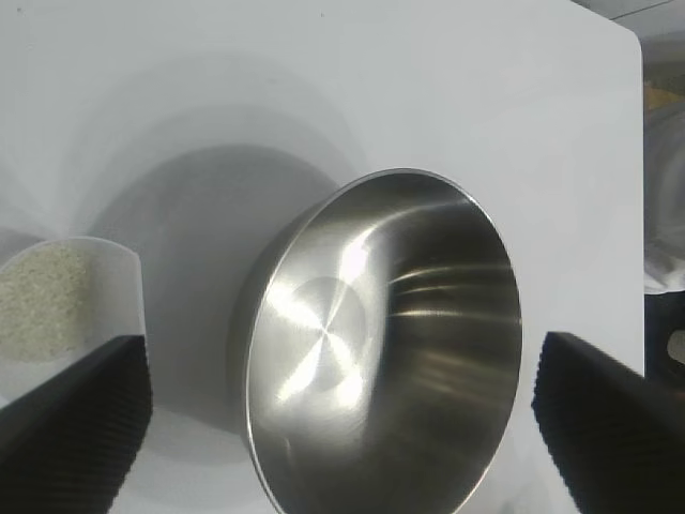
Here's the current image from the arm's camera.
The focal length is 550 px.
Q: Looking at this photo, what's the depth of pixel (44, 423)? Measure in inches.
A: Roughly 3.3 in
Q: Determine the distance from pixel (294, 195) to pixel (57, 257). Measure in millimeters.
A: Roughly 164 mm
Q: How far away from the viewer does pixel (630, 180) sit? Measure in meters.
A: Roughly 0.755 m
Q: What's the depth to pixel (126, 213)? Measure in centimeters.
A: Roughly 32.8 cm
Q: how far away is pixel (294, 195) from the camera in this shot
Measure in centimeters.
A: Roughly 40.5 cm
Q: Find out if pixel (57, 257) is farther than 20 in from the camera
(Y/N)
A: N
